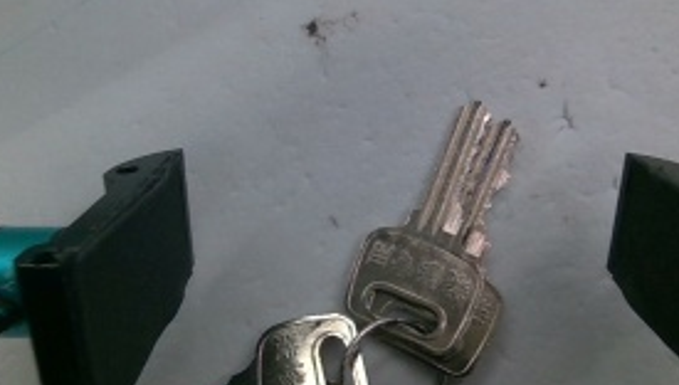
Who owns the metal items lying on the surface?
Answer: Can't tell from the photo.
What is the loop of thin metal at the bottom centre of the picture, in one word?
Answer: Ring
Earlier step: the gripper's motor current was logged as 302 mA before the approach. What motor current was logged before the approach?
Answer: The logged motor current was 302 mA.
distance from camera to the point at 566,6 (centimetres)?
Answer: 12.1 cm
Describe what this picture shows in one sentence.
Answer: A bunch of metal keys on a ring lies on a pale, marked surface between two black gripper jaws.
